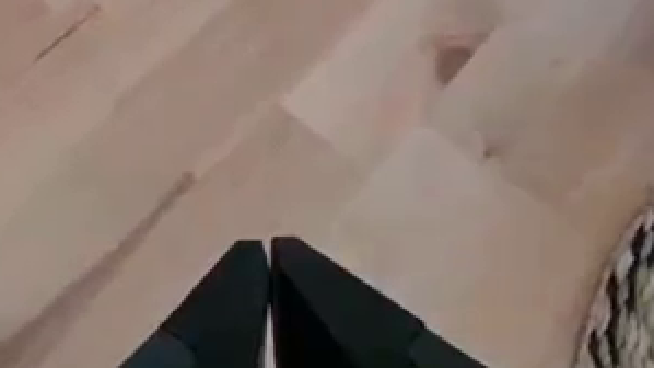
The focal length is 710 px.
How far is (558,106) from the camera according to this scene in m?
0.31

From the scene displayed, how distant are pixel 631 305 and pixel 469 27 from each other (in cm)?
12.6

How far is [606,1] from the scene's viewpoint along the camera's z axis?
34.7 centimetres

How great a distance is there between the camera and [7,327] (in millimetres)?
208

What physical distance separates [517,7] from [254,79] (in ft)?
0.43

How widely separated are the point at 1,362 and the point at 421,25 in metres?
0.21

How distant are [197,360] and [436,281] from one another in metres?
0.20

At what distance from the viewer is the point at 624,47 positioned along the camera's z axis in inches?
13.29

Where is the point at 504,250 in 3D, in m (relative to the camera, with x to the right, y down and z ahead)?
(0.063, 0.024, 0.273)

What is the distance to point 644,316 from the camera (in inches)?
10.83

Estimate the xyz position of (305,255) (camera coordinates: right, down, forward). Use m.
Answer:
(-0.003, 0.010, 0.100)

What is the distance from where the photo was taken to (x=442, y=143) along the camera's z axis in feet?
0.94

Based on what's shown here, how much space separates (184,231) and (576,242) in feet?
0.48

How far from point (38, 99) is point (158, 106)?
4.4 centimetres

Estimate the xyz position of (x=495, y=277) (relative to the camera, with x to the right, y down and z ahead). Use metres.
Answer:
(0.058, 0.033, 0.268)

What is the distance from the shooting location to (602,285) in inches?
10.92

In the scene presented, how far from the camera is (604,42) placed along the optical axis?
0.34 m

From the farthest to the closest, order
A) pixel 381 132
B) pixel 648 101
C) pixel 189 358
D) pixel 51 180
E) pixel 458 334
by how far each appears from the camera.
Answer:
pixel 648 101
pixel 381 132
pixel 458 334
pixel 51 180
pixel 189 358

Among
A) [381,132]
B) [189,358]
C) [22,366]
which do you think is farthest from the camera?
[381,132]

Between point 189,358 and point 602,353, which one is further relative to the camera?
point 602,353

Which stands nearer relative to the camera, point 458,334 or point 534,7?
point 458,334

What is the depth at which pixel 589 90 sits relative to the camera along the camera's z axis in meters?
0.32

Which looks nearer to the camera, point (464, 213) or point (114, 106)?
point (114, 106)
